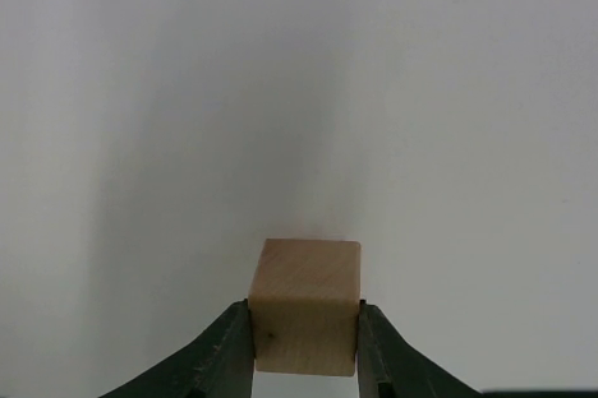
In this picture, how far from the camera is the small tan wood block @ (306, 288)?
About 5.6 in.
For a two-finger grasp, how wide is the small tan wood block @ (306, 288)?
About 1.2 in.
